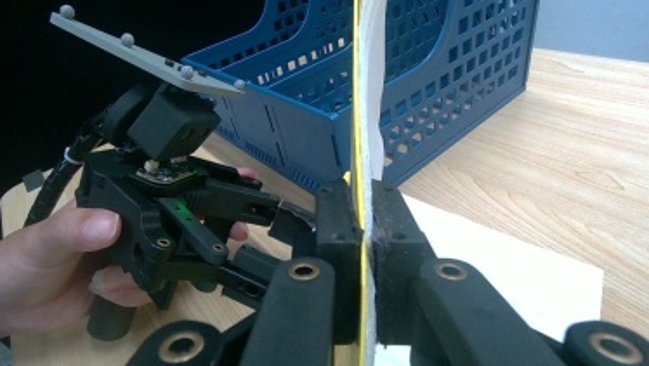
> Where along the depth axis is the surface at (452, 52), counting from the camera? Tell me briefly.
Around 11.7 inches.
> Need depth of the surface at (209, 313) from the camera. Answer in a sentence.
It's roughly 9.8 inches from the lens.
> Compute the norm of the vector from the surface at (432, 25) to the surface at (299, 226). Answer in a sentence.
They're about 10.7 inches apart.
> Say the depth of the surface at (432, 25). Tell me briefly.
Close to 15.1 inches.
